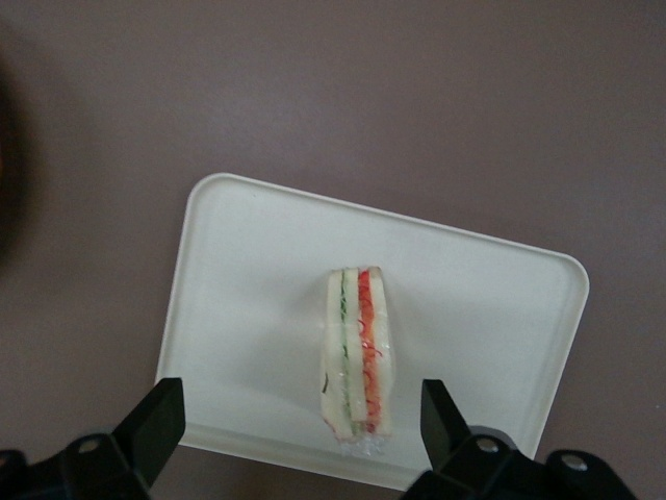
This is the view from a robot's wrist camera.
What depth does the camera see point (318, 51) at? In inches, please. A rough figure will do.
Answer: 14 in.
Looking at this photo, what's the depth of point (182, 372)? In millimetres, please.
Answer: 390 mm.
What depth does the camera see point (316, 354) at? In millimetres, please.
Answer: 389 mm.
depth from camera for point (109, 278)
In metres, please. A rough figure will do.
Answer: 0.38 m.
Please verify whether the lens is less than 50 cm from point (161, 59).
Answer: Yes.
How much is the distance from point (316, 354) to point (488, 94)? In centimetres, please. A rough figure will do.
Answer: 29 cm.
